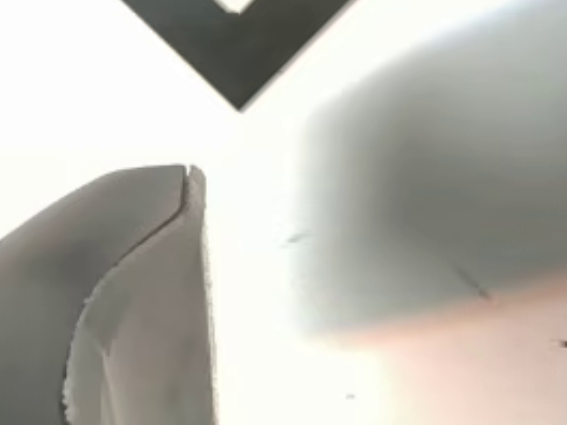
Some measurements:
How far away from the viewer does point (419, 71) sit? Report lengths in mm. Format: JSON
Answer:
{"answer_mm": 205}
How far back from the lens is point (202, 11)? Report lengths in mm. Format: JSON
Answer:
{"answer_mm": 206}
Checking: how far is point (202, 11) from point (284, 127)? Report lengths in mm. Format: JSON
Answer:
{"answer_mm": 35}
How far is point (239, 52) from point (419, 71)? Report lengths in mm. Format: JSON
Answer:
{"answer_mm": 44}
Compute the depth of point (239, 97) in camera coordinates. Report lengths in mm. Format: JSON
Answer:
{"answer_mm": 215}
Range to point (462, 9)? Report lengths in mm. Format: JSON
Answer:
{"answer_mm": 198}
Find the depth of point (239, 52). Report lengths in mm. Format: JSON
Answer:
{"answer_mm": 209}
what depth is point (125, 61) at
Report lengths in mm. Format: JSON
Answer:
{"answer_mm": 214}
